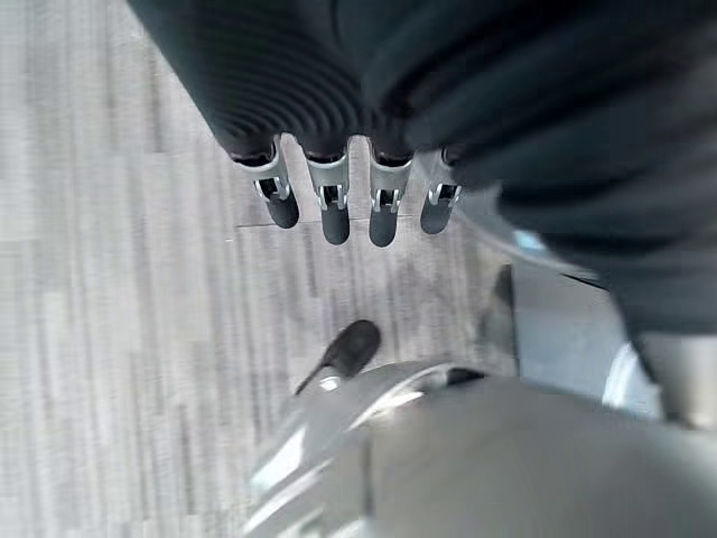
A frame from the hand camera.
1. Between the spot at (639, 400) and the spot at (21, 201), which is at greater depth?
Looks like the spot at (21, 201).
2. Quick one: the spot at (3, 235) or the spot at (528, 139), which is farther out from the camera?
It's the spot at (3, 235).
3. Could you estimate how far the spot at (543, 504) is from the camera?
I'd estimate 88 mm.
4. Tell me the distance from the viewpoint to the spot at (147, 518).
It's about 523 mm away.
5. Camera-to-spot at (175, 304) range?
537 mm.
